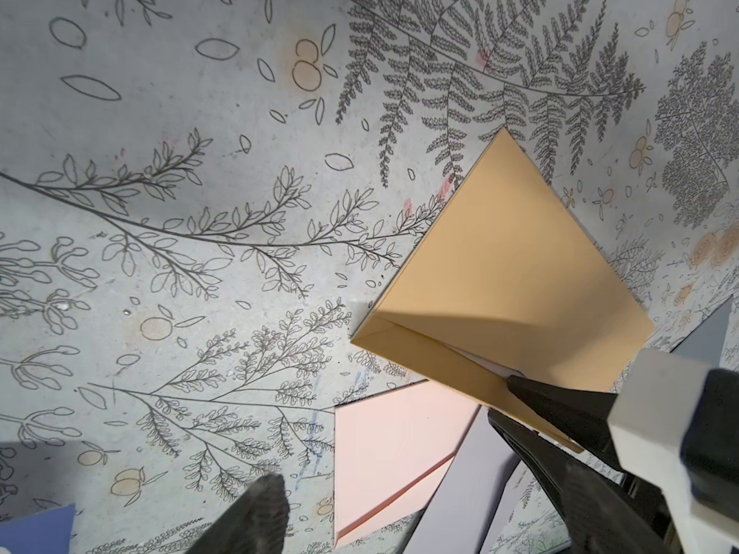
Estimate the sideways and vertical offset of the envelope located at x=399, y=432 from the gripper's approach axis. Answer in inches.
left: 0.4 inches, down: 3.2 inches
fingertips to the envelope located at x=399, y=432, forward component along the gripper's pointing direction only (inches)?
3.5 inches
